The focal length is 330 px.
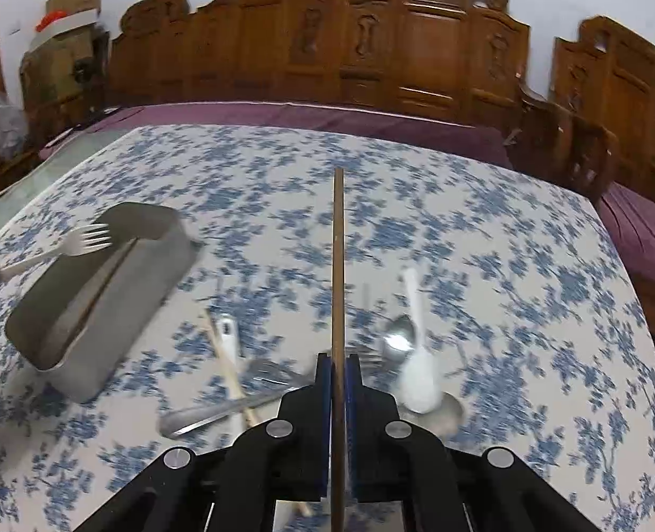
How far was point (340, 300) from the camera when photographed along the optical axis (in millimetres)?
145

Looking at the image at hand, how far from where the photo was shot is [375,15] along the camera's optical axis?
3.101 ft

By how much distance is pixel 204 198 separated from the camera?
0.43m

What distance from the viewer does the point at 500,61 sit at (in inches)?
34.47

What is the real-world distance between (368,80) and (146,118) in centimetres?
95.3

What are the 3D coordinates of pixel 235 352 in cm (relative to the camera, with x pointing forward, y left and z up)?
(24.8, 7.4, -6.8)

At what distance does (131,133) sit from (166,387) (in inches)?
29.71

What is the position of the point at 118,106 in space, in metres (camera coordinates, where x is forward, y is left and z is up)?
(1.466, 1.229, 0.953)

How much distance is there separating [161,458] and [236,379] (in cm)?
18.0

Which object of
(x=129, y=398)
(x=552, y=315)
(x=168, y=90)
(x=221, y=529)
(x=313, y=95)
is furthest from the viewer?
(x=168, y=90)

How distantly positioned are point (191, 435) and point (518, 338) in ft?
0.93

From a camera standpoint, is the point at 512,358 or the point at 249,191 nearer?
the point at 512,358

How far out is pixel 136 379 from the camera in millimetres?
227

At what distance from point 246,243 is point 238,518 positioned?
1.056ft

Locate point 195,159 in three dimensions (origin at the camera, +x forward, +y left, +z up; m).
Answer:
(0.526, 0.234, 0.190)

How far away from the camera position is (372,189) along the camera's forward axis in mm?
439

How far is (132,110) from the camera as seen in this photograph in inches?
53.60

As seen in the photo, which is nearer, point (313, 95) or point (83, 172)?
point (83, 172)

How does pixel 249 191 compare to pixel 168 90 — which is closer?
pixel 249 191

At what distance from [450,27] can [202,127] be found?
92.3 cm

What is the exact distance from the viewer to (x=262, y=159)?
51.2 centimetres

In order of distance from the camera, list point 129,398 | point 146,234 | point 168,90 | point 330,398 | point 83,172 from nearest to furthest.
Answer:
point 330,398, point 129,398, point 146,234, point 83,172, point 168,90

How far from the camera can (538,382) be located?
22.5 cm
